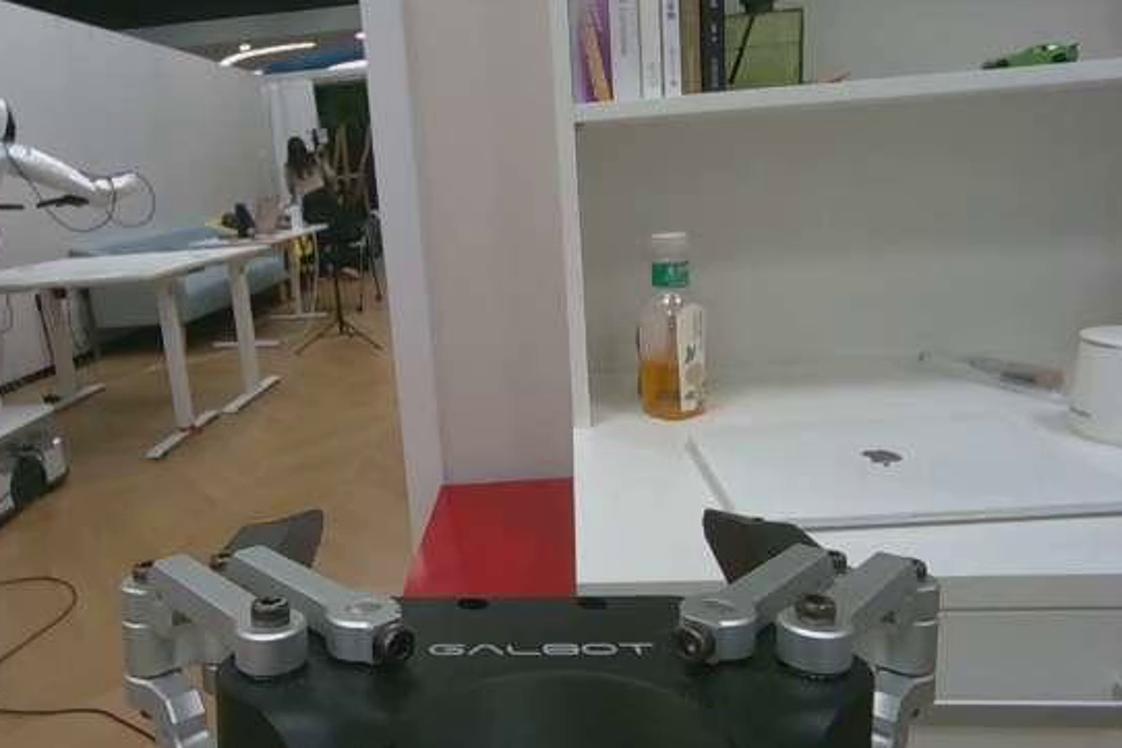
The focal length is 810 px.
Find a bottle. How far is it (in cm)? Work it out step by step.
Position in the image: (669, 336)
Edge pixels: (671, 233), (671, 419)
Size in the image = 419 - 233 = 186 px
Physical size ≈ 20.3 cm
Distance from the camera = focal length × physical size / size in the image = 810 × 20.3 / 186 = 88.4 cm
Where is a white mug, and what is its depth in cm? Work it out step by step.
Position in the image: (1102, 378)
Edge pixels: (1100, 328), (1100, 440)
Size in the image = 440 - 328 = 112 px
Physical size ≈ 10.3 cm
Distance from the camera = focal length × physical size / size in the image = 810 × 10.3 / 112 = 74.5 cm
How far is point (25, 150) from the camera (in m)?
2.87
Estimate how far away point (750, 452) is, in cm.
76.2
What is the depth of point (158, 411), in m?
3.89
